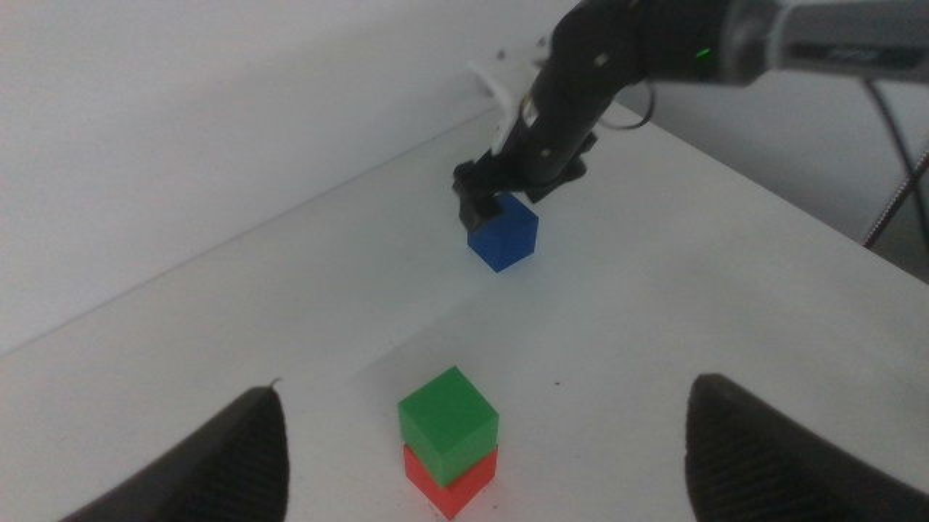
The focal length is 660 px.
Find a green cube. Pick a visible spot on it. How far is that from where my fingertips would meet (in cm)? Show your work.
Where the fingertips would meet: pixel (492, 422), depth: about 11.9 cm
Green cube: pixel (450, 419), depth: about 43.1 cm
Forward = object depth - fingertip depth = 43.1 - 11.9 = 31.2 cm
Right of the fingertips: about -1.7 cm
Down from the fingertips: about 7.4 cm
Distance = sqrt(forward^2 + right^2 + down^2) = sqrt(31.2^2 + (-1.7)^2 + 7.4^2) = 32.1 cm
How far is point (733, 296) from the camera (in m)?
0.628
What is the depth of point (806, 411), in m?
0.551
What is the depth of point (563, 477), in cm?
51.6
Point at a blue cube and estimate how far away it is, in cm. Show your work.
Position in the image: (501, 241)
Edges: (481, 257), (529, 209)
Size in the image = sqrt((529 - 481)^2 + (257 - 209)^2) = 68 px
Actual size: about 6.8 cm
Distance from the camera = focal length * actual size / size in the image = 660 * 6.8 / 68 = 66.0 cm
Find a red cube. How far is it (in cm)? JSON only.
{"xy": [450, 499], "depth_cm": 47.2}
